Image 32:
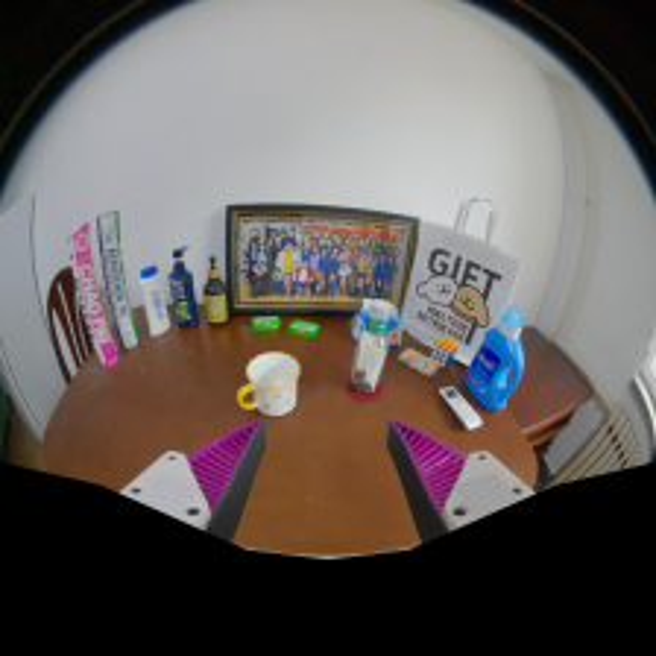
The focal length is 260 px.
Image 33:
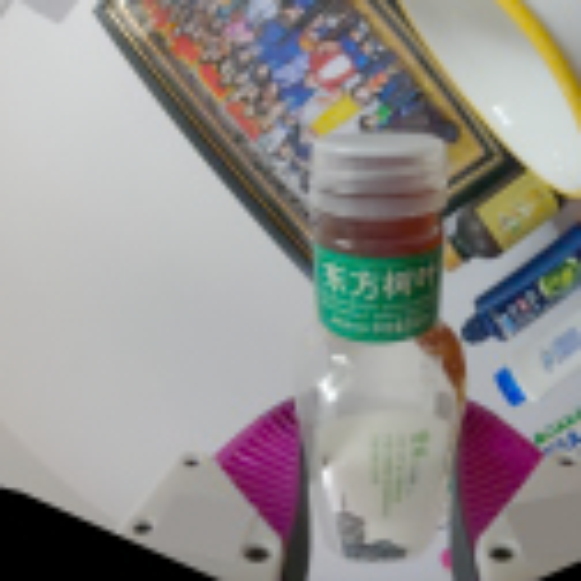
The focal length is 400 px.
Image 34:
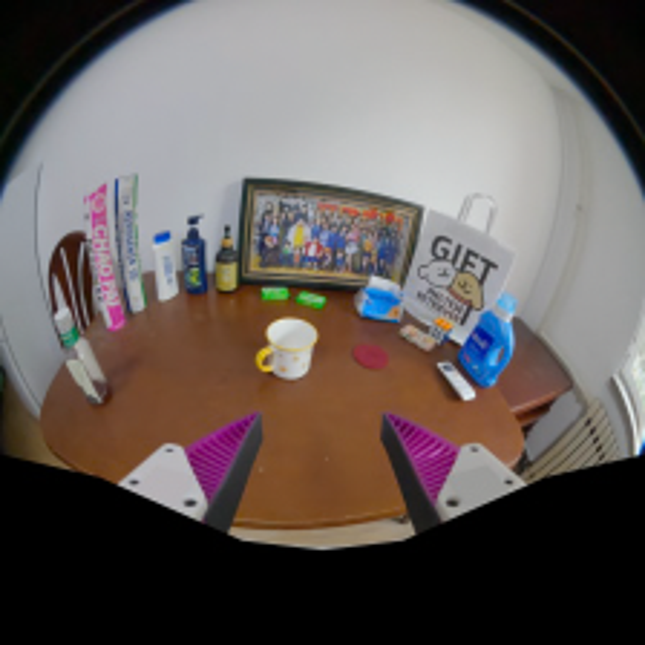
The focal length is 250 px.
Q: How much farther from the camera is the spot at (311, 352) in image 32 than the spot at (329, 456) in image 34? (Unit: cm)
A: 28.1 cm
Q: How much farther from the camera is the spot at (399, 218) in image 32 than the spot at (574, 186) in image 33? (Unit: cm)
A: 63.5 cm
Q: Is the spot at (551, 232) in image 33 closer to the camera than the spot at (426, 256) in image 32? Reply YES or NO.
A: YES
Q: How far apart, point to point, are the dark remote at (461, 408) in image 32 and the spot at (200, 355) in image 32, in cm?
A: ~63.4 cm
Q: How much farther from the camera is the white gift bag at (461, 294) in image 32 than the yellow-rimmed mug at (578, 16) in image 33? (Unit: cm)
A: 55.9 cm
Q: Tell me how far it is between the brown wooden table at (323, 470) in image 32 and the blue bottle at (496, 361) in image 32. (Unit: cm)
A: ~43.0 cm
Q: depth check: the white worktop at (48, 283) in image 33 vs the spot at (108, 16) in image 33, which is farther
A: the white worktop at (48, 283) in image 33
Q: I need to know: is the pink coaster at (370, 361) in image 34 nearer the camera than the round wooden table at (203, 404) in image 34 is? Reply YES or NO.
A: NO
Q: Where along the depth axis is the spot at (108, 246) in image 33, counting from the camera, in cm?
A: ~70.7 cm
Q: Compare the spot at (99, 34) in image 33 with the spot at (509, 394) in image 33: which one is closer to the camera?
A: the spot at (509, 394) in image 33
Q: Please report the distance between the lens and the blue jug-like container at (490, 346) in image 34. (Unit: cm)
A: ~52.5 cm
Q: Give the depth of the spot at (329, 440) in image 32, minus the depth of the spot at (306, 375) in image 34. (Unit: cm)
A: -8.5 cm
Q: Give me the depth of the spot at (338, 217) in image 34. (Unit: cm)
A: ~75.6 cm
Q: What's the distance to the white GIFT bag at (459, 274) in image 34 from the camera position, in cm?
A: ~64.2 cm
